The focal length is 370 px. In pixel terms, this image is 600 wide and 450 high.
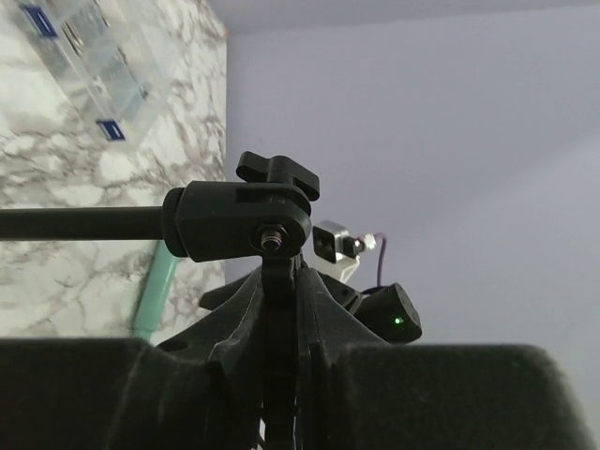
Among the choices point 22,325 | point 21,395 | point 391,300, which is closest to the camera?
point 21,395

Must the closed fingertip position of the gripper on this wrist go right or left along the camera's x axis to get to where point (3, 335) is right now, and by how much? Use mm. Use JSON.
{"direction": "left", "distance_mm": 260}

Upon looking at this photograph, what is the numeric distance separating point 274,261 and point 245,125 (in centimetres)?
81.9

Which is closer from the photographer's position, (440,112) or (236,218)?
(236,218)

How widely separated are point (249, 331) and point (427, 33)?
908 millimetres

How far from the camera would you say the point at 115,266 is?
472mm

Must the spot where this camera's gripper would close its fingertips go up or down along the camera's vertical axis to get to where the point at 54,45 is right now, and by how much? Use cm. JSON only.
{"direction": "up", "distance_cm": 19.1}

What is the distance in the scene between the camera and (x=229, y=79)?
2.905 feet

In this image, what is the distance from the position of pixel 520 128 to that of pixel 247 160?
830 mm

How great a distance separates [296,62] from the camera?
86.1 centimetres

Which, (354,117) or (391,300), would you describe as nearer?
(391,300)

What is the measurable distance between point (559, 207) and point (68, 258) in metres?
0.877

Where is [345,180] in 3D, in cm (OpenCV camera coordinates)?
(9.9, -11.3, 84.8)

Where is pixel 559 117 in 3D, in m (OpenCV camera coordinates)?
(0.537, -0.234, 0.760)

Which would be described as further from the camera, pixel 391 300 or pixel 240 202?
pixel 391 300

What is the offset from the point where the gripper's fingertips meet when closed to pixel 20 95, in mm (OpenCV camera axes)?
(-256, -143, 188)

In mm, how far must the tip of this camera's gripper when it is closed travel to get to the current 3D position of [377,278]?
717

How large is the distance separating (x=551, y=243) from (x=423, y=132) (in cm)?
35.9

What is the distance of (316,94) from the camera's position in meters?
0.856

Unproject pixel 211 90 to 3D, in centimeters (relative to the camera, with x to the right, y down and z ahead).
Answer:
(-19.2, -29.3, 76.9)

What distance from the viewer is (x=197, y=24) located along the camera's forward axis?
69.7 cm

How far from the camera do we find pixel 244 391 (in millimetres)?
75

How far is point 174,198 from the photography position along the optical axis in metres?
0.107

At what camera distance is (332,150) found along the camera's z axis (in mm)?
852

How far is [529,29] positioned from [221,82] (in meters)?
0.672

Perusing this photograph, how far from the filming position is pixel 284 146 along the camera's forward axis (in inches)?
34.23

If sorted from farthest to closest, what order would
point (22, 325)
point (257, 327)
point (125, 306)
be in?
point (125, 306)
point (22, 325)
point (257, 327)
